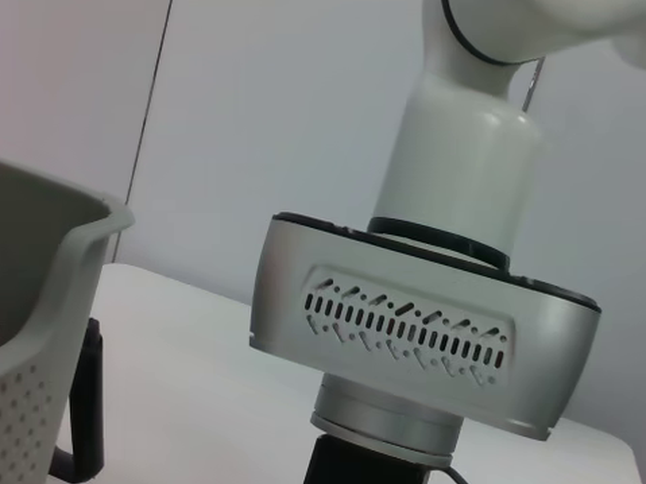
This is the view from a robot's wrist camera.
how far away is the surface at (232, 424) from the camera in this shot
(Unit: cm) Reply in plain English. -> Seen from the camera, the surface at (232, 424) lies at a depth of 60.1 cm.
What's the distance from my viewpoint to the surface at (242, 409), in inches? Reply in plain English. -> From the viewpoint of this photo, the surface at (242, 409) is 24.8 in away.
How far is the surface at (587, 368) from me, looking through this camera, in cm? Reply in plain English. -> In this image, the depth of the surface at (587, 368) is roughly 83.2 cm.
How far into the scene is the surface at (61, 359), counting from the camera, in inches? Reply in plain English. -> From the lens, the surface at (61, 359) is about 12.8 in away.
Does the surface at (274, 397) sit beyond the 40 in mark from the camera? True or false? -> false
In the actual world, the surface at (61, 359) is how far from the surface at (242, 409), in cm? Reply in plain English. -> As the crow flies, the surface at (61, 359) to the surface at (242, 409) is 31.9 cm.
